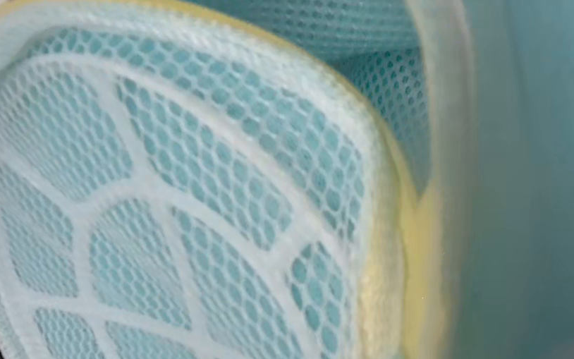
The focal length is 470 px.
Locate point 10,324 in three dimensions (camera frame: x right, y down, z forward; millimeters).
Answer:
(-89, 47, 184)

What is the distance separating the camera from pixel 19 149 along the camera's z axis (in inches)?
5.34

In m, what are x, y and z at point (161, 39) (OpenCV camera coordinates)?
(-0.019, -0.021, 0.091)

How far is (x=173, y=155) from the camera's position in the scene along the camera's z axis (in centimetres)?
10.3

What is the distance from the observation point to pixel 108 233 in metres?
0.134

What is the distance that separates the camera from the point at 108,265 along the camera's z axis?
0.141 m

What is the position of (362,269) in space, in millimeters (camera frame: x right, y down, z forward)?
(13, 14, 79)

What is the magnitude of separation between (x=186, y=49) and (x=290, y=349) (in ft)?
0.195

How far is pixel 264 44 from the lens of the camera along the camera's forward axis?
81 mm

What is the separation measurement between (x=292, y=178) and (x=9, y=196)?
0.096 meters

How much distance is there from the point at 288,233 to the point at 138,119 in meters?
0.037

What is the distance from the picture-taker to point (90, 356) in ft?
0.537

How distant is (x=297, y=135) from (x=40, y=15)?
56mm

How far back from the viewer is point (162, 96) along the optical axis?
0.098 m

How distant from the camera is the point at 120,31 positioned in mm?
96

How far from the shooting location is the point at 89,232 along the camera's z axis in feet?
0.455
